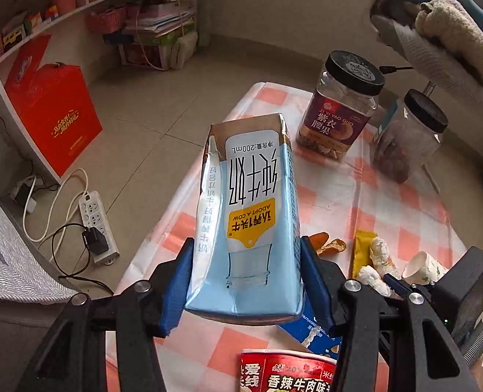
Question: Farther one, the point at column 412, row 87 or the checked table near column 380, row 201?
Answer: point at column 412, row 87

Question: What depth does the camera see the milk carton near column 248, row 216 at? Report lengths in cm. Digits only.
Answer: 11.2

Question: Is it the case that the point at column 350, row 295 lies farther from the camera than the point at column 75, row 152? (Y/N)
Answer: N

Question: From where this photo was taken, how far away is the point at column 238, row 212? Report lengths in cm. Digits only.
Answer: 11.5

